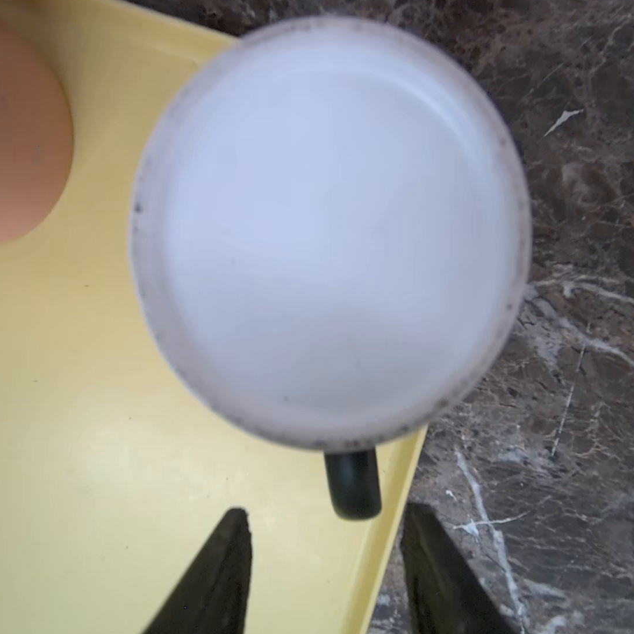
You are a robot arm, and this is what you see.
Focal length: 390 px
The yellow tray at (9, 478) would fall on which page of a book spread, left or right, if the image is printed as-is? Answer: Left
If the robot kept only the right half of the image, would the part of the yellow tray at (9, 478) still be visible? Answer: No
